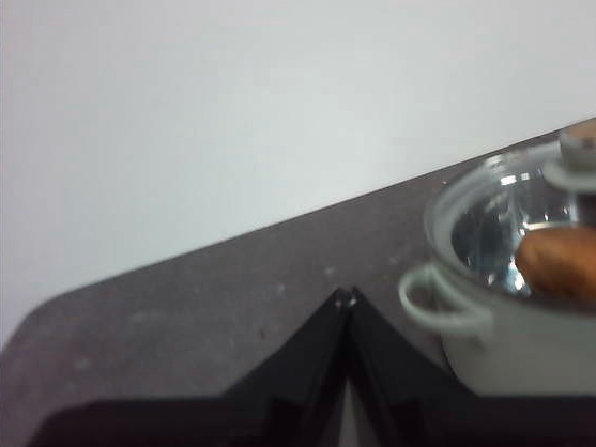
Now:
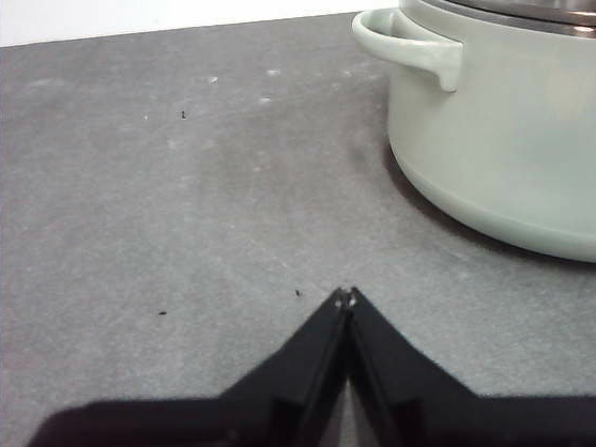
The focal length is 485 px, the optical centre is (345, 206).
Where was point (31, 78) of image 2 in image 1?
[130, 313]
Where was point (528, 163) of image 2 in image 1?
hidden
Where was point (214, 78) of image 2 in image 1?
[281, 287]
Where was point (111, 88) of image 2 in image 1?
[198, 314]
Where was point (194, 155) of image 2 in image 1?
hidden
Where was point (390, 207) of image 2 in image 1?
hidden
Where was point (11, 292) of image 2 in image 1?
out of view
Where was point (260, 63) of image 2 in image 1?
[317, 262]
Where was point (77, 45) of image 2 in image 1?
[161, 268]
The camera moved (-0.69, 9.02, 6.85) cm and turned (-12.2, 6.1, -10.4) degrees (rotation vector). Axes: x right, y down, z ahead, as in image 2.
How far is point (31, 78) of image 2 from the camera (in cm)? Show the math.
Same point in image 1: (130, 313)
Lens distortion: small
Corrected for the turn = (130, 313) rotated by (12.2, -6.1, 10.4) degrees = (62, 165)
Shift in y = 165 - 78 = 87 px
Pixels from centre = 165 - 206 = -41 px
Depth = (focal length * move down - pixels from centre * move ahead) / shift = (485 * 9.02 - (-41) * 6.85) / 87 = (4374.7 - (-280.85)) / 87 = 4655.55 / 87 = 53.5 cm
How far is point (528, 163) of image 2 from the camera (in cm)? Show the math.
Same point in image 1: hidden, so can't triangulate
Depth ≈ 23.6 cm
